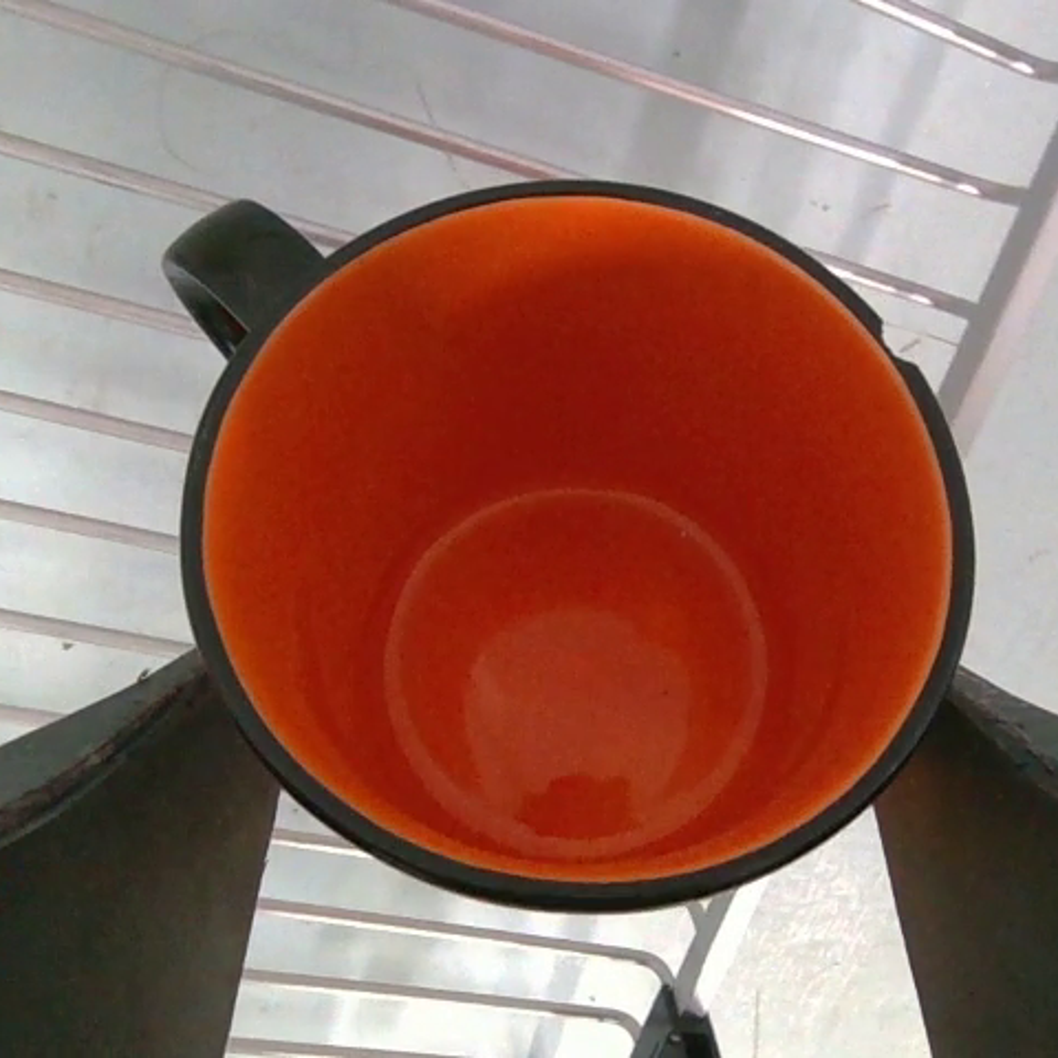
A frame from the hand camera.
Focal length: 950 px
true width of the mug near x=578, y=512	8 cm.
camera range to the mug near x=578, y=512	15 cm.
